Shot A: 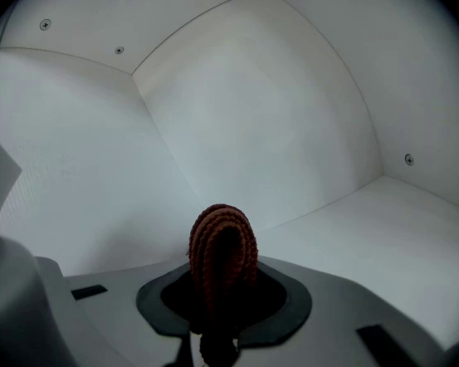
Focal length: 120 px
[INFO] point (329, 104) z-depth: 13.0 cm
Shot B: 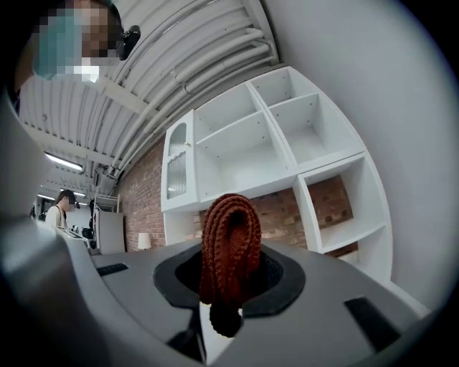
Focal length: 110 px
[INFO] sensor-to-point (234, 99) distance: 63.8 cm
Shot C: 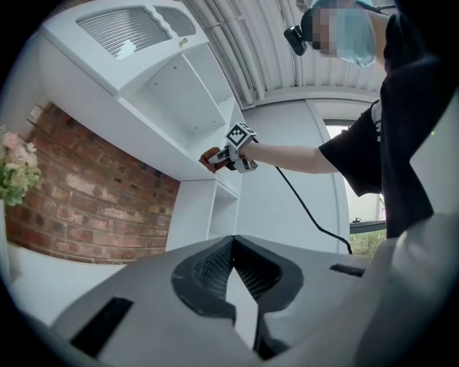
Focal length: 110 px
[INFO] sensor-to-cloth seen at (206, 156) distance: 41.0 cm
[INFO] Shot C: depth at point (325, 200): 75.7 cm
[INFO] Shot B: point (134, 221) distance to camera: 142.9 cm
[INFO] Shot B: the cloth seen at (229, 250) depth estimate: 6.7 cm
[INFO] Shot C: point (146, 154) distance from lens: 32.5 cm
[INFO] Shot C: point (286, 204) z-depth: 90.1 cm
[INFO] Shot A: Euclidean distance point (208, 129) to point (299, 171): 14.3 cm
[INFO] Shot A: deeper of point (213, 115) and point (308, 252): point (213, 115)
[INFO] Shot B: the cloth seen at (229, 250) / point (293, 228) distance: 63.8 cm
